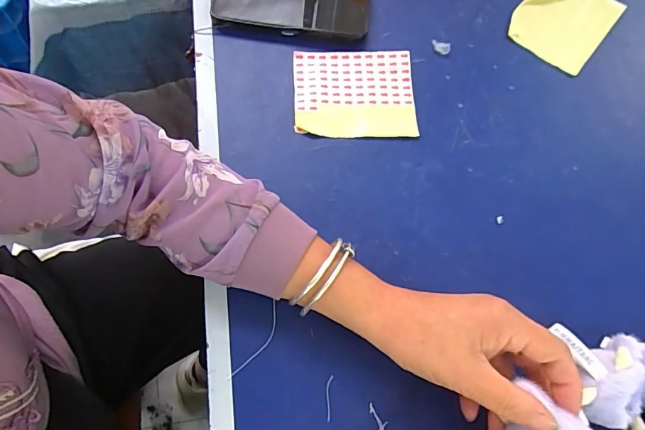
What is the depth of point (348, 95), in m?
0.42
